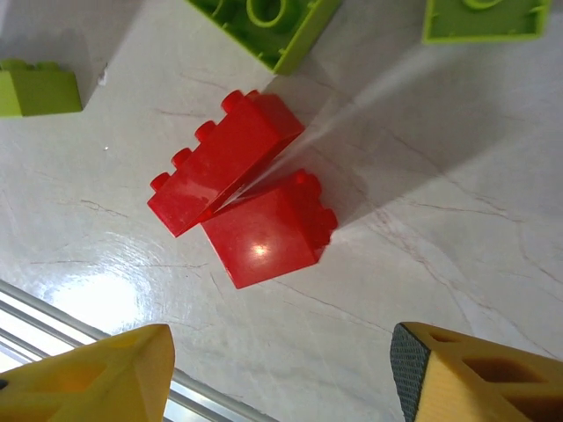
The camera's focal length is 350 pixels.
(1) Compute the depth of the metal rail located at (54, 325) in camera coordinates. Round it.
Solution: 25 centimeters
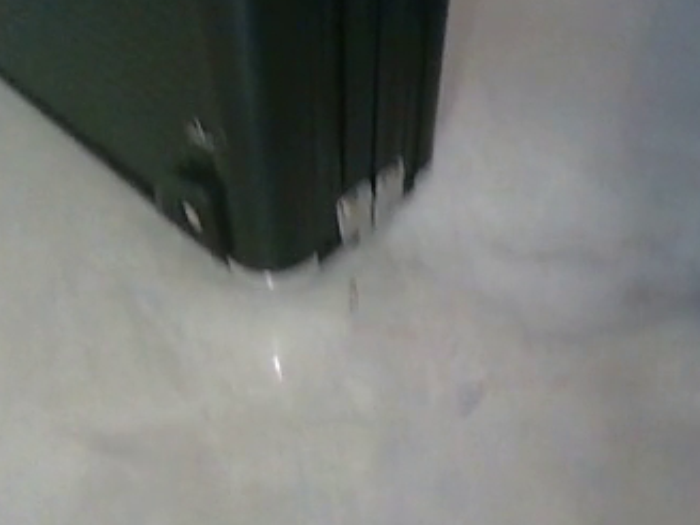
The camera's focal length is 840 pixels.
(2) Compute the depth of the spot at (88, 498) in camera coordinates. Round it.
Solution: 18 centimeters
